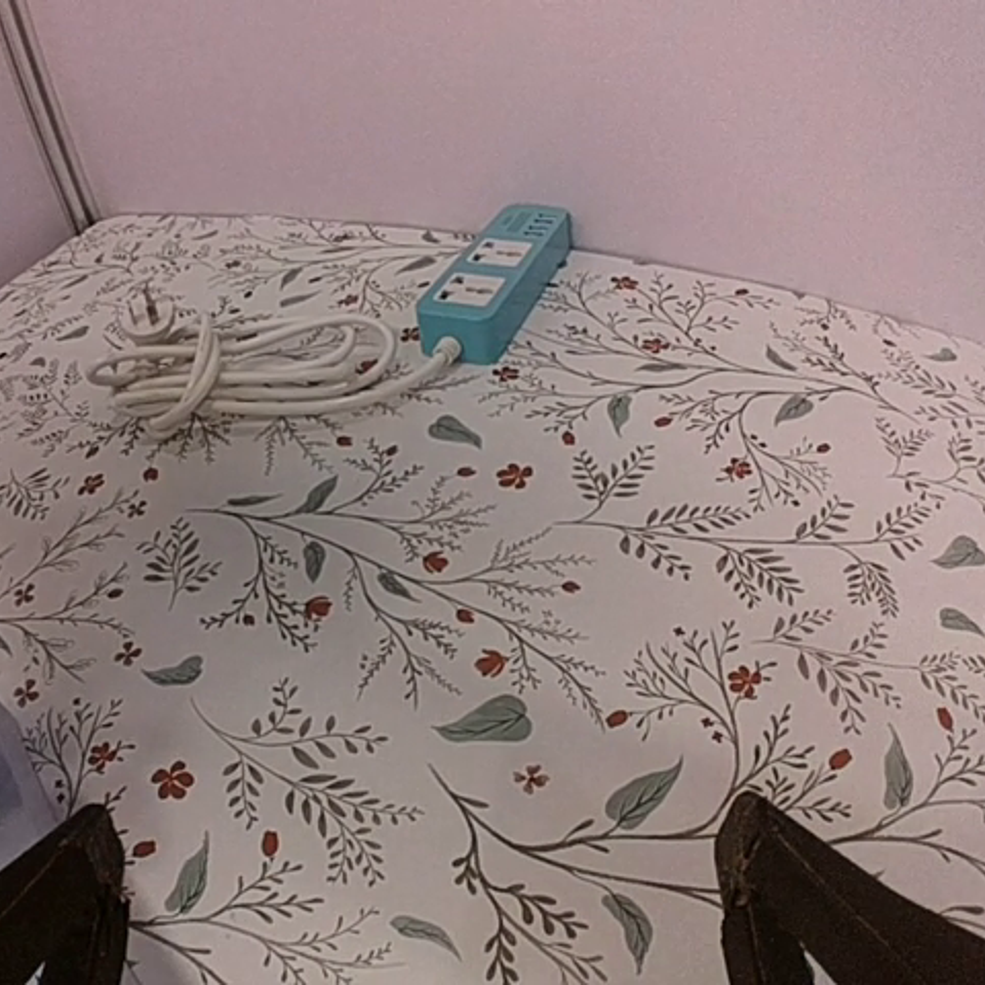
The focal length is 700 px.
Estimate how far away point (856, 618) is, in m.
0.24
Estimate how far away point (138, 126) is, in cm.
61.3
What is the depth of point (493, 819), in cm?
21.5
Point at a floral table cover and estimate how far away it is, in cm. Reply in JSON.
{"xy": [419, 682], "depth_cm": 25.8}
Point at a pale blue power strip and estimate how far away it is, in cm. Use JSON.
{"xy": [483, 298], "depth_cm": 38.8}
